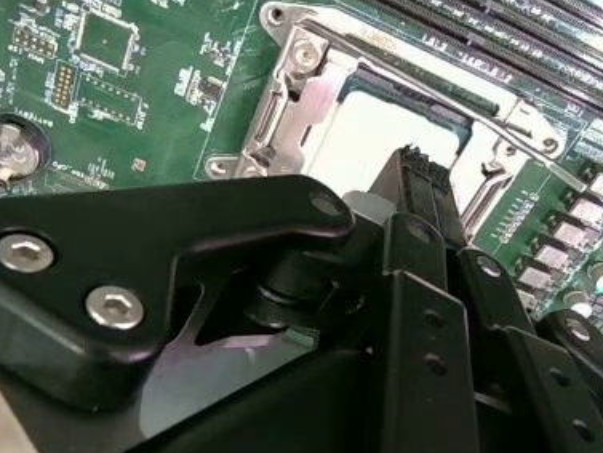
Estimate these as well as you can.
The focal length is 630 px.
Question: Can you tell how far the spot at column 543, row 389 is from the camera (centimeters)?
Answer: The spot at column 543, row 389 is at a depth of 8.6 cm.

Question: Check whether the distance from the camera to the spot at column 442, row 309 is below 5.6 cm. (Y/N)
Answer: N

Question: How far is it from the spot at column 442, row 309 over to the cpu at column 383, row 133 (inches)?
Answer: The distance from the spot at column 442, row 309 to the cpu at column 383, row 133 is 4.2 in.

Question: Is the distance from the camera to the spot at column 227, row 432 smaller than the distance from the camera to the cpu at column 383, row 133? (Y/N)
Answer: Y

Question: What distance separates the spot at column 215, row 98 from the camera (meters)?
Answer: The depth of the spot at column 215, row 98 is 0.205 m.

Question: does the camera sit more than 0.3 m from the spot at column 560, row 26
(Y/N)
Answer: N

